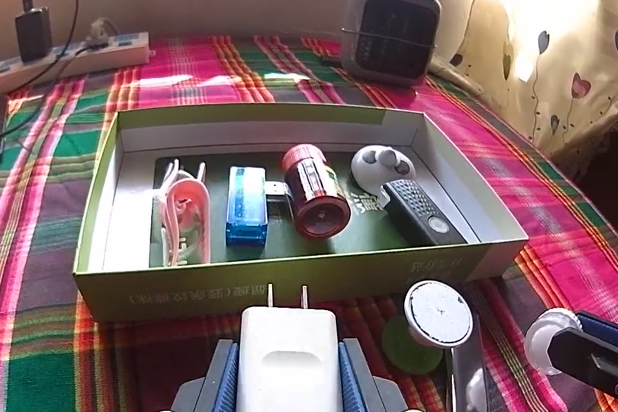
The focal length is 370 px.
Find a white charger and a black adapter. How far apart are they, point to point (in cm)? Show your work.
White charger: at (287, 384), depth ≈ 10.3 cm
Black adapter: at (33, 26), depth ≈ 30.1 cm
Difference in the image plane ≈ 44.0 cm
Depth difference = 30.1 − 10.3 = 19.8 cm
Total distance = √(difference in the image plane² + depth difference²) = √(44.0² + 19.8²) = 48.2 cm
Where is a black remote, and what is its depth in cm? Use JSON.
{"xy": [420, 219], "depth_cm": 19.8}
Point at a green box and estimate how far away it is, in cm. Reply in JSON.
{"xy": [118, 284], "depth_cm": 13.7}
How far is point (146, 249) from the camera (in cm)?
18.6
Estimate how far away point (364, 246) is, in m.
0.210
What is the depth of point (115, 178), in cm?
21.5
